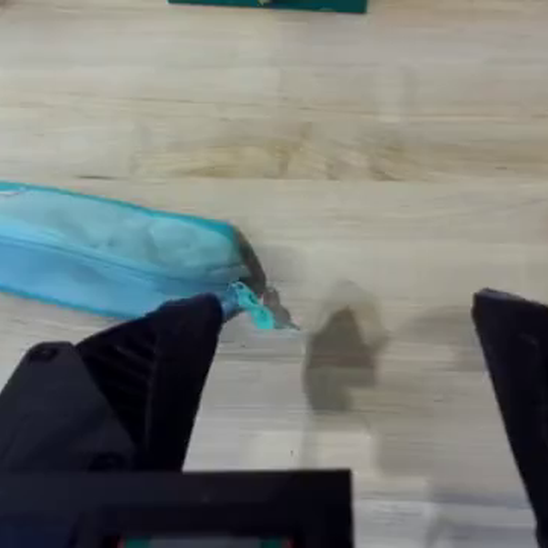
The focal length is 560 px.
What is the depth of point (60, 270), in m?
0.355
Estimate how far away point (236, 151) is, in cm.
42.5
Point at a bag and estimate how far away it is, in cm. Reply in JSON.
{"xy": [101, 256], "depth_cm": 32.2}
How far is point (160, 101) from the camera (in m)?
0.437
